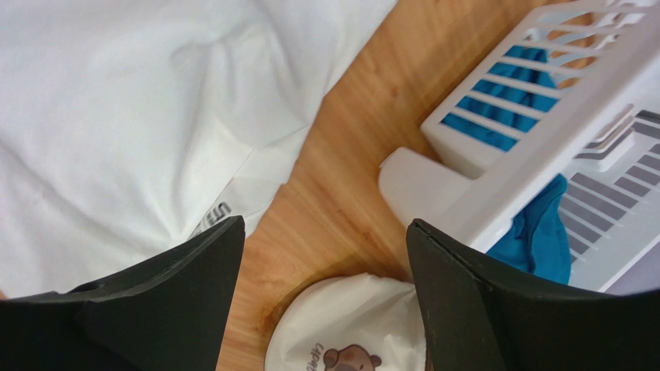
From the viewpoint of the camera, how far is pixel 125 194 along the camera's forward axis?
9.61 inches

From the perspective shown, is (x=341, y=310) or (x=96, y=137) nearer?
(x=96, y=137)

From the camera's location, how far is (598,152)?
42.2cm

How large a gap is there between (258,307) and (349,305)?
98mm

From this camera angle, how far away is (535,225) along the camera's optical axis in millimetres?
366

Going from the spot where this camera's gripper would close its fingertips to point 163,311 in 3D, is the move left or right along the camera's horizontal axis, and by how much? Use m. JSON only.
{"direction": "left", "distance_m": 0.038}

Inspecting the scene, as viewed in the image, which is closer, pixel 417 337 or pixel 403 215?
pixel 403 215

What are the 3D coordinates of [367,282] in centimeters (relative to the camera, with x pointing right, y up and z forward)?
(4.5, -10.7, 36.2)

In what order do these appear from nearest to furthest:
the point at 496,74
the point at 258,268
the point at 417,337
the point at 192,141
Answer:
the point at 192,141
the point at 496,74
the point at 258,268
the point at 417,337

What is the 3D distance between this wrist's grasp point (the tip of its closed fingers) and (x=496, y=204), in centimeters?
12.7

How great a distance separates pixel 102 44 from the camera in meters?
0.199

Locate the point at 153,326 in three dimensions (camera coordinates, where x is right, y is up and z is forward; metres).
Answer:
(-0.038, -0.032, 0.073)

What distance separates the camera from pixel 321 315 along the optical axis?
355 mm

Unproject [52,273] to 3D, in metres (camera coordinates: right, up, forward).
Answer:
(-0.205, -0.067, 0.246)

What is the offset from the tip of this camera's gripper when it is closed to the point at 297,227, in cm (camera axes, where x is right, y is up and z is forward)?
(-2.7, -2.5, 17.9)

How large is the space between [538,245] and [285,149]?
301mm

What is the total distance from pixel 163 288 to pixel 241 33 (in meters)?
0.198

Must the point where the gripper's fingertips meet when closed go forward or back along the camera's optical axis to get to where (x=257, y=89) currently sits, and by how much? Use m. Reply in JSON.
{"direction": "forward", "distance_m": 0.102}

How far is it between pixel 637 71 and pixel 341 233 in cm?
26.4

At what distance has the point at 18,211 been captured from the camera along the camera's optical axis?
0.719 ft

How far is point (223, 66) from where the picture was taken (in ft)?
0.765

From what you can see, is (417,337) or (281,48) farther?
(417,337)

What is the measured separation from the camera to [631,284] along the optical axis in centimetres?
39.1

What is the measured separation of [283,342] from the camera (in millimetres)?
345

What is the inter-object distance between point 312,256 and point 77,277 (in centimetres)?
20.5

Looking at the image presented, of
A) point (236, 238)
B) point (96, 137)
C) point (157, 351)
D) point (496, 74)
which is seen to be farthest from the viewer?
point (496, 74)

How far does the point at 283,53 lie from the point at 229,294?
18.4 centimetres
